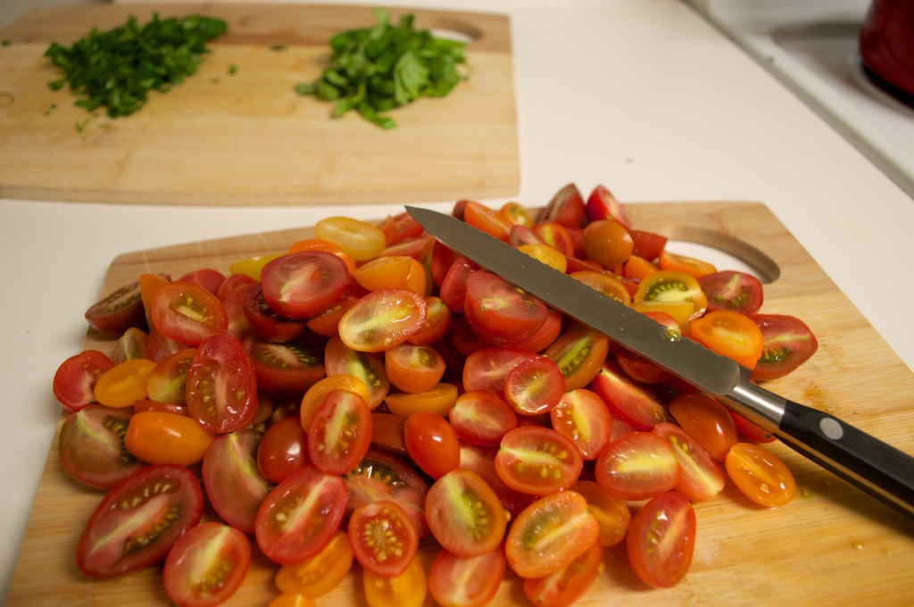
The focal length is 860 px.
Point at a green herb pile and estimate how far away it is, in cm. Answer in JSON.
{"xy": [132, 62], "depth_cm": 51.1}
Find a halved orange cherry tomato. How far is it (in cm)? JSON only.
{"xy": [550, 535], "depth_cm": 25.3}
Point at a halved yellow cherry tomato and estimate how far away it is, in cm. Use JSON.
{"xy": [671, 295], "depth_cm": 31.6}
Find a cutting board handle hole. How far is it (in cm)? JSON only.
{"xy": [722, 252], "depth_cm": 38.9}
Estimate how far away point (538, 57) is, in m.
0.600
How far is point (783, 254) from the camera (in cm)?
36.5
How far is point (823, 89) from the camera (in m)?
0.532
